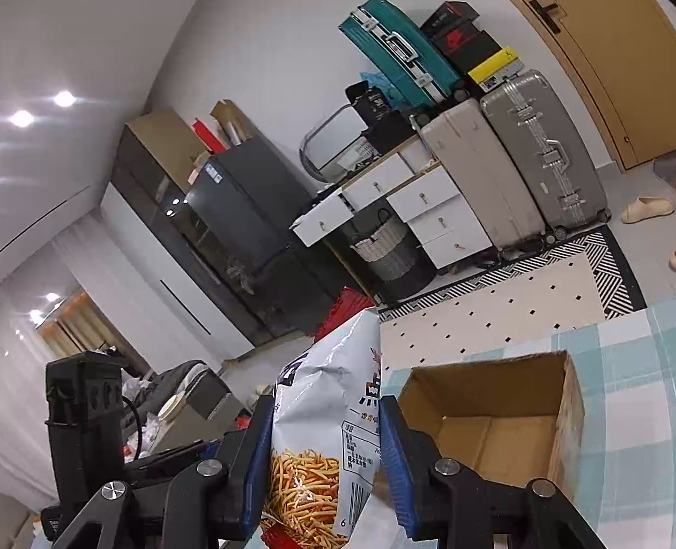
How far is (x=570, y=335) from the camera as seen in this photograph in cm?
36.9

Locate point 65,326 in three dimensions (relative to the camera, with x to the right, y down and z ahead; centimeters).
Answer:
(-383.8, 55.2, 342.1)

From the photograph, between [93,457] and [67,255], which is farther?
[67,255]

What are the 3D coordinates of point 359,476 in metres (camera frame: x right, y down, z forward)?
(0.007, 0.063, 0.089)

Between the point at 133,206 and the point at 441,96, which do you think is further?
the point at 133,206

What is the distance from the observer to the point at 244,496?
6.3 centimetres

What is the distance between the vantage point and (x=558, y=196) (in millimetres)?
1237

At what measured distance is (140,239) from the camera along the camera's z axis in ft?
9.709

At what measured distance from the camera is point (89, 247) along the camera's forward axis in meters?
2.953

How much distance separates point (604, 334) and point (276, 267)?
2.122 meters

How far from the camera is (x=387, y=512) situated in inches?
12.97

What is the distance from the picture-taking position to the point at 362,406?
10.4 cm

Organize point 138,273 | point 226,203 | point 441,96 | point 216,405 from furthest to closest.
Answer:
point 138,273 → point 226,203 → point 216,405 → point 441,96

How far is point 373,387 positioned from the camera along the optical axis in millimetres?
110

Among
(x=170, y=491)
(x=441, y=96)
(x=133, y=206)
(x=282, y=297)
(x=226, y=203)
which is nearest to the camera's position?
(x=170, y=491)

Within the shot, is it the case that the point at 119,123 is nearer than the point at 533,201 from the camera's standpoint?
No

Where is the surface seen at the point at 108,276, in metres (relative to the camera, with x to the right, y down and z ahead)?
(-2.540, -0.072, 3.019)

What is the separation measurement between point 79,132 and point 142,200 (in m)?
0.950

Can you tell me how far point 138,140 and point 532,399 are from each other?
2.963 m

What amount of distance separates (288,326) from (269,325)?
22.5cm

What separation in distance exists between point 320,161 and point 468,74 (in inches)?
48.22

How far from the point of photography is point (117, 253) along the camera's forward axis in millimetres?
3164

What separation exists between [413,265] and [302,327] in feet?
3.588
